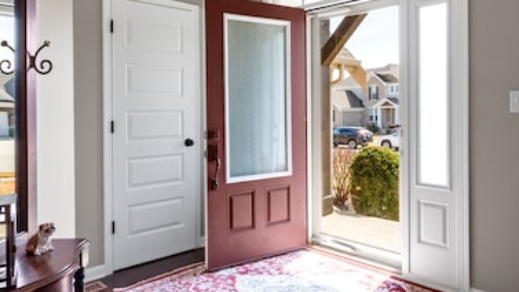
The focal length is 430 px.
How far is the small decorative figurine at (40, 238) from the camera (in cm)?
142.5
